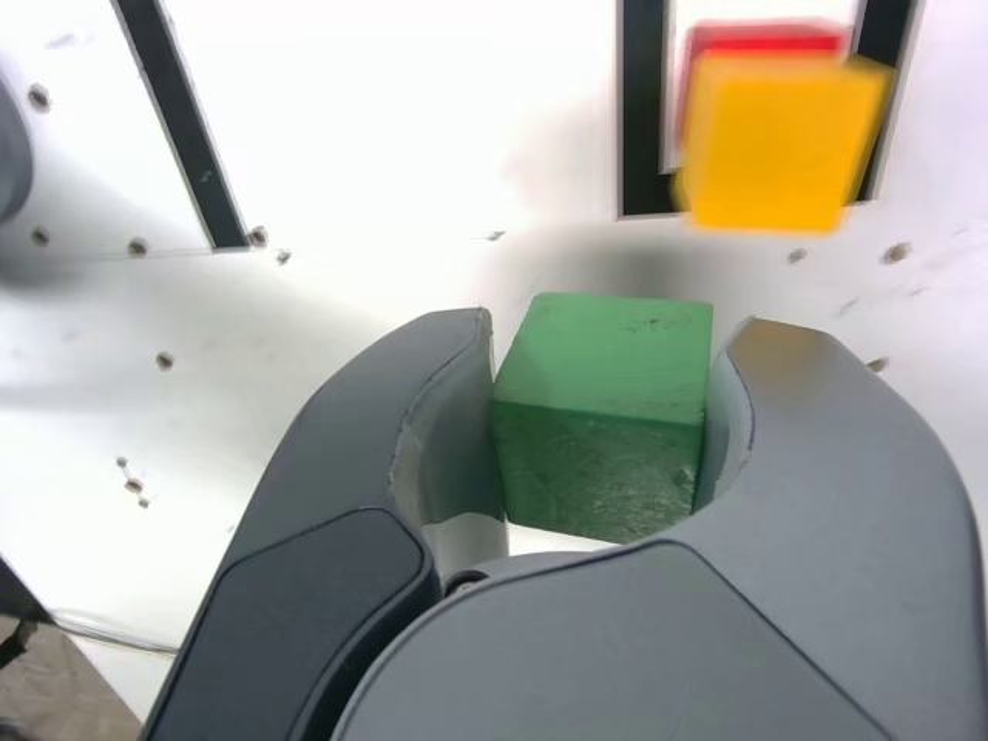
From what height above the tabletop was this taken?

approximately 24.9 cm

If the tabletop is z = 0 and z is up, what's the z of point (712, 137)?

approximately 7.7 cm

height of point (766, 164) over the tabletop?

approximately 7.6 cm

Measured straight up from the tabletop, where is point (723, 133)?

approximately 7.7 cm

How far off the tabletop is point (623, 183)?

approximately 0.0 cm

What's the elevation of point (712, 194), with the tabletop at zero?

approximately 7.5 cm

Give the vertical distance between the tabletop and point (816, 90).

approximately 7.8 cm

